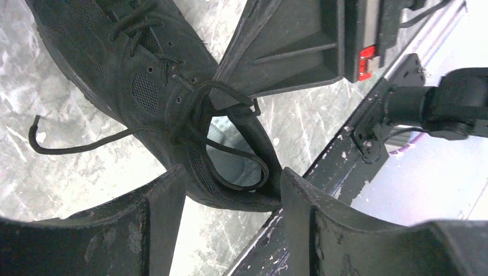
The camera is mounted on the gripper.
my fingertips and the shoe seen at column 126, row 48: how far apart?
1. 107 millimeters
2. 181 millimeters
1
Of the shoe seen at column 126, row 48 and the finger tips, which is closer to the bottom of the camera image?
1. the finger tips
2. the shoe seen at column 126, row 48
1
